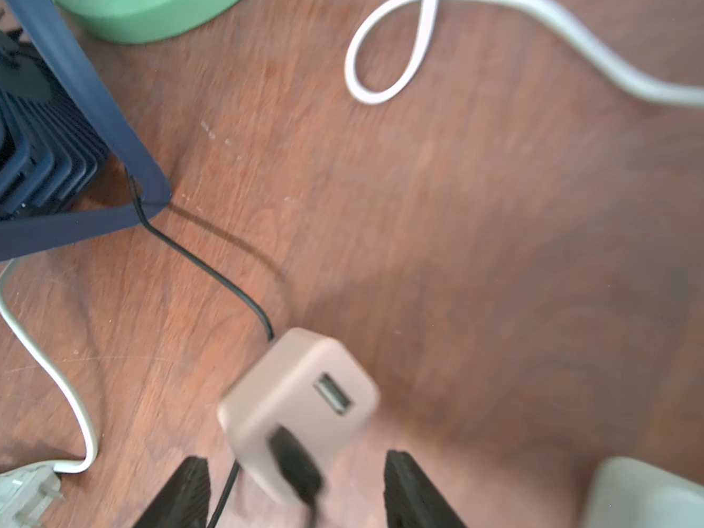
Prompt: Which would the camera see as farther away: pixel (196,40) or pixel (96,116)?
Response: pixel (196,40)

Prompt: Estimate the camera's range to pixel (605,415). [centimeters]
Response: 12.9

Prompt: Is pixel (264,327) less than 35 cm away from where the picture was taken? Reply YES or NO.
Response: YES.

